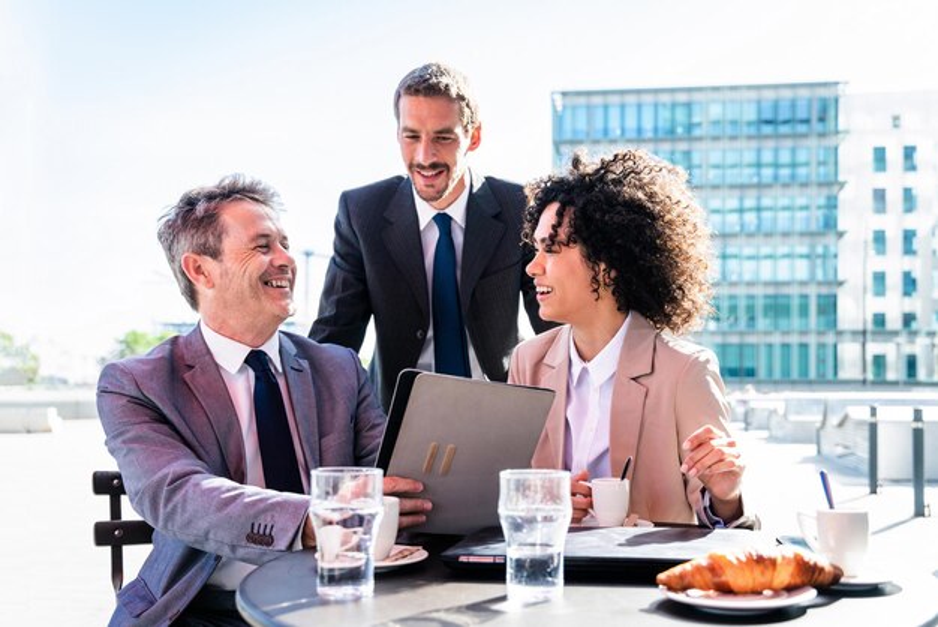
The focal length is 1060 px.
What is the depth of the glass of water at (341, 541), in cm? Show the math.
Endpoints: (345, 466), (345, 600)
Physical span ≈ 17.5 cm
Span in pixels = 600 - 466 = 134 px
Depth = focal length * physical span / span in pixels = 1060 * 17.5 / 134 = 138.4 cm
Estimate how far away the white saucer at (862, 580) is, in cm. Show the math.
Endpoints: (834, 585), (891, 582)
Physical span ≈ 7.9 cm
Span in pixels = sqrt((891 - 834)^2 + (585 - 582)^2) = 57 px
Depth = focal length * physical span / span in pixels = 1060 * 7.9 / 57 = 146.9 cm
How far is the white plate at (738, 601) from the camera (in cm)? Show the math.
Endpoints: (664, 597), (817, 595)
Physical span ≈ 18.7 cm
Span in pixels = sqrt((817 - 664)^2 + (597 - 595)^2) = 153 px
Depth = focal length * physical span / span in pixels = 1060 * 18.7 / 153 = 129.6 cm
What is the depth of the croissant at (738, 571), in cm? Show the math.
Endpoints: (656, 579), (838, 566)
Physical span ≈ 22.8 cm
Span in pixels = sqrt((838 - 656)^2 + (579 - 566)^2) = 182 px
Depth = focal length * physical span / span in pixels = 1060 * 22.8 / 182 = 132.8 cm
